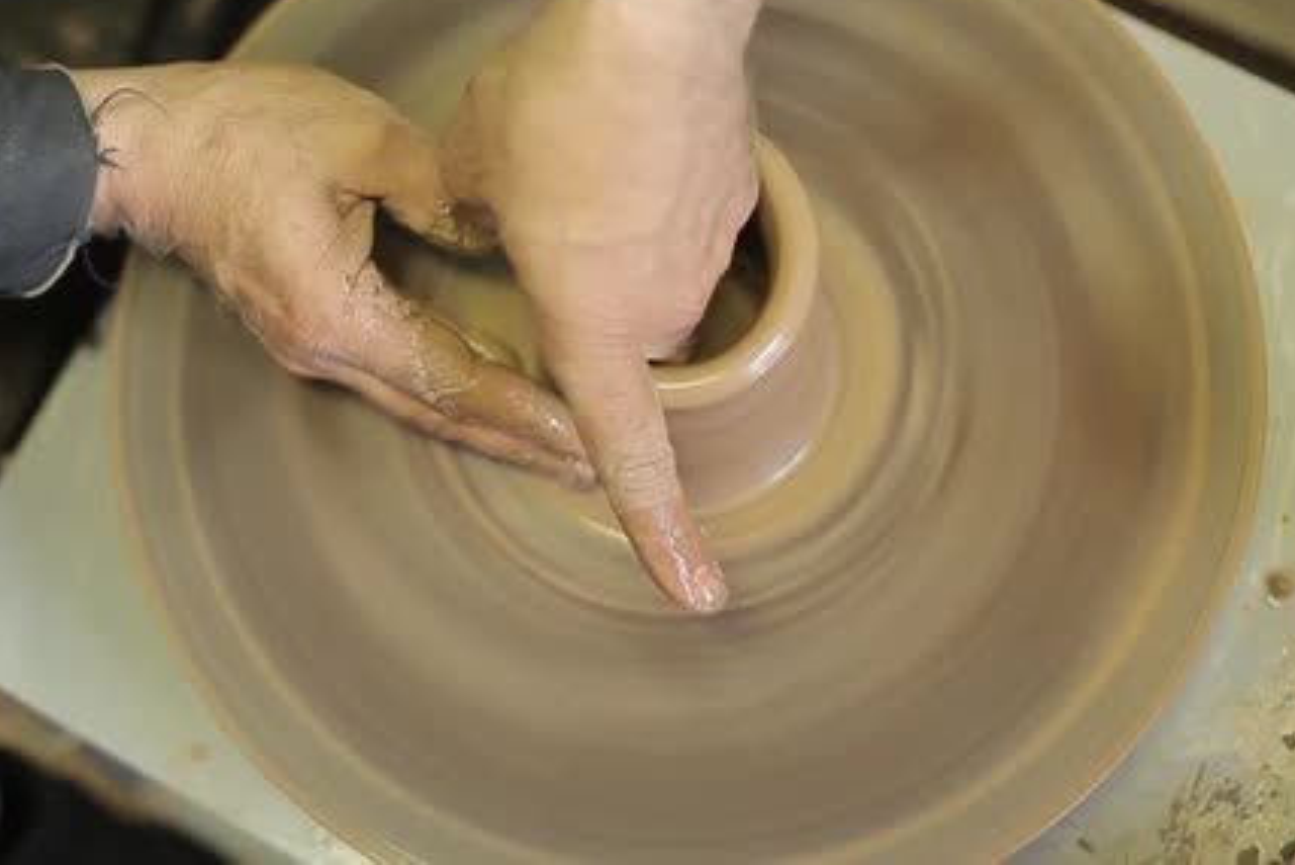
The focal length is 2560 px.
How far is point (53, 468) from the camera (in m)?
1.030
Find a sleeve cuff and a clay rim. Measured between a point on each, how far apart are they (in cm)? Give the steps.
Sleeve cuff: pixel (25, 180), depth: about 90.1 cm
Clay rim: pixel (777, 301), depth: about 84.7 cm
Gap across the image: about 26.2 cm
Depth gap = 90.1 - 84.7 = 5.4 cm
Total distance = sqrt(gap across the image^2 + depth gap^2) = sqrt(26.2^2 + 5.4^2) = 26.8 cm
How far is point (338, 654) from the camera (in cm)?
90.7
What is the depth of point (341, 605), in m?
0.914
